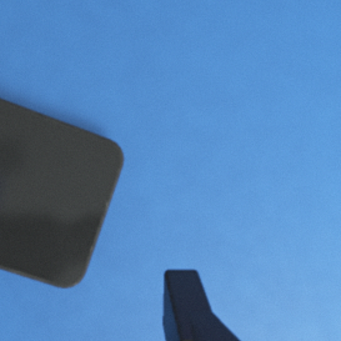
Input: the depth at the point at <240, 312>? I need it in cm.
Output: Its depth is about 25.0 cm.
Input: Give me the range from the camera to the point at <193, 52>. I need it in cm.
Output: Close to 23.9 cm.
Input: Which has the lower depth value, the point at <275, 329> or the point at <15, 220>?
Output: The point at <15, 220>.
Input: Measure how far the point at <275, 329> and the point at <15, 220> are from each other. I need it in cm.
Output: That's roughly 13.6 cm.
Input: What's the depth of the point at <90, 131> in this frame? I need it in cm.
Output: Estimated at 21.8 cm.
